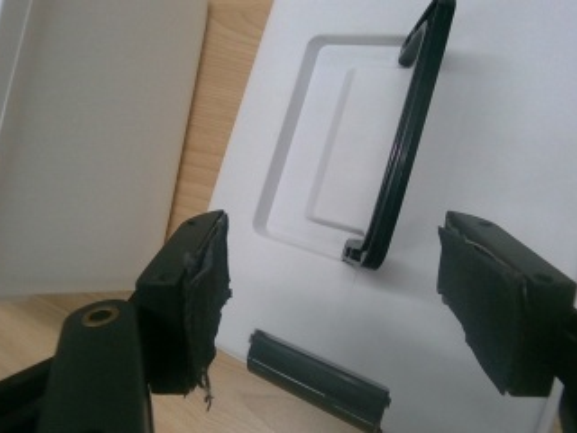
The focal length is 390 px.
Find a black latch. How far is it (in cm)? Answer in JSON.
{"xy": [316, 379], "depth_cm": 17.3}
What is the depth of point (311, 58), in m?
0.209
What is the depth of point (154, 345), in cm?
7.2
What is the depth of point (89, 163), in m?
0.204
